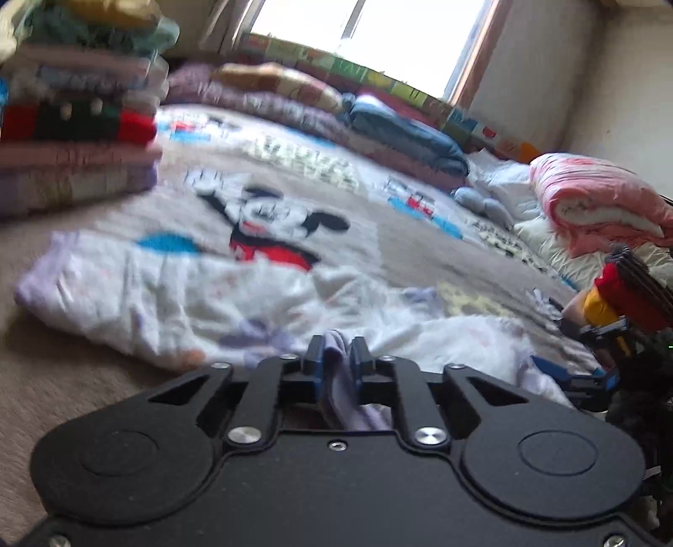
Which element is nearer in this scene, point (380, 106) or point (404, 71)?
point (380, 106)

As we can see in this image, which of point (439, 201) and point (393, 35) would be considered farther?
point (393, 35)

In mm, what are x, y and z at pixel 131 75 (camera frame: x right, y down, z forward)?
(-220, -210, 229)

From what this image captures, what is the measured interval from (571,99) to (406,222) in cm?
192.6

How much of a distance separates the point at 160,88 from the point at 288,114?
86.0cm

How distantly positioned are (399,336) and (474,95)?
1759 millimetres

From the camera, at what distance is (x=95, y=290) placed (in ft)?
0.47

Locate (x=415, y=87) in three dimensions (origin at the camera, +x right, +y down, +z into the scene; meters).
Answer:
(0.403, -0.966, 1.398)

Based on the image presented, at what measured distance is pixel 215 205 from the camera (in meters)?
0.34

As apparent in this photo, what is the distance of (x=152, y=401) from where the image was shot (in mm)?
68

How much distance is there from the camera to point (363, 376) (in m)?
0.10

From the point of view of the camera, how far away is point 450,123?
1.49 meters

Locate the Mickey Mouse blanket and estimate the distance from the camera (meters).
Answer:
[295,198], 0.446 meters

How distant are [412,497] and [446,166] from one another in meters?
1.31

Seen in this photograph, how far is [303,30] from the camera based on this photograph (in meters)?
1.31

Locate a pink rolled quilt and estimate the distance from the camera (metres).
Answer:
(597,211), 0.728 metres

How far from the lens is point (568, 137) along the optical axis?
1457mm

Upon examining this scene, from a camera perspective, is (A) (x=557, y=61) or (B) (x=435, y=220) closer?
(B) (x=435, y=220)

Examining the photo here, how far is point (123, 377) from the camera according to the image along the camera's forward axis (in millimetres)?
130
